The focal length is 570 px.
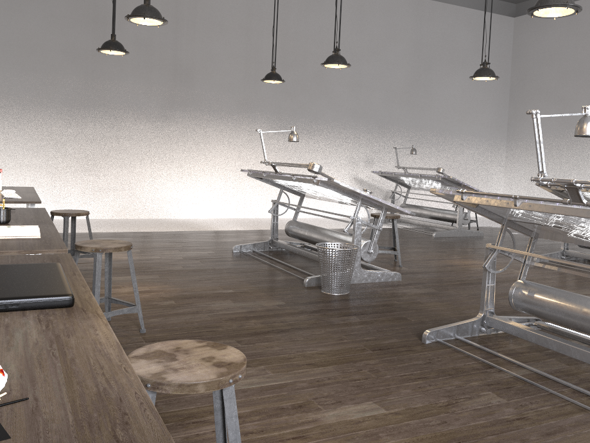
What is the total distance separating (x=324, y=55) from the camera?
401 inches

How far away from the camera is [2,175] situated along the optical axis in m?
8.13

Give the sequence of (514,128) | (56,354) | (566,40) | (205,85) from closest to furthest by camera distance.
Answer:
(56,354) → (205,85) → (566,40) → (514,128)

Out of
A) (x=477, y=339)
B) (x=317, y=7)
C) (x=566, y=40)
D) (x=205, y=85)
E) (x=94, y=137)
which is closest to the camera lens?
(x=477, y=339)

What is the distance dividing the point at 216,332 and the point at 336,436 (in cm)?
137

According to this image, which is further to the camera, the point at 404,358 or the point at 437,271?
the point at 437,271

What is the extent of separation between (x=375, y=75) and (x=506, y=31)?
356 cm

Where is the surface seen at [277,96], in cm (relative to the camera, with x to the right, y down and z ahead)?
(-30, -219, 988)

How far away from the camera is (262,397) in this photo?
255 cm

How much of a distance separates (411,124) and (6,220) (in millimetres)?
9404

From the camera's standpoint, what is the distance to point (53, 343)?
3.76 ft

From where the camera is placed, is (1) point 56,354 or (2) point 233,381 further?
(2) point 233,381

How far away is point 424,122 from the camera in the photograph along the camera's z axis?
1137 cm

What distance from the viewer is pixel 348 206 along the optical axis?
10.8 m

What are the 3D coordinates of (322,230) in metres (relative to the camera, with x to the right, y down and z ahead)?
(0.28, 0.09, 5.77)

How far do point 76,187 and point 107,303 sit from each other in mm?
5582

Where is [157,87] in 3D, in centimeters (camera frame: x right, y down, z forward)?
(-219, -213, 895)

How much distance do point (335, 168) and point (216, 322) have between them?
723cm

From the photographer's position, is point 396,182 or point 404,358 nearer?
point 404,358

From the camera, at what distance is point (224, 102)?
946cm

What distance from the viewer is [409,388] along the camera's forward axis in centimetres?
273

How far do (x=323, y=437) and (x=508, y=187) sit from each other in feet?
37.0

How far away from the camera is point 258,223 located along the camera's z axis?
915 cm
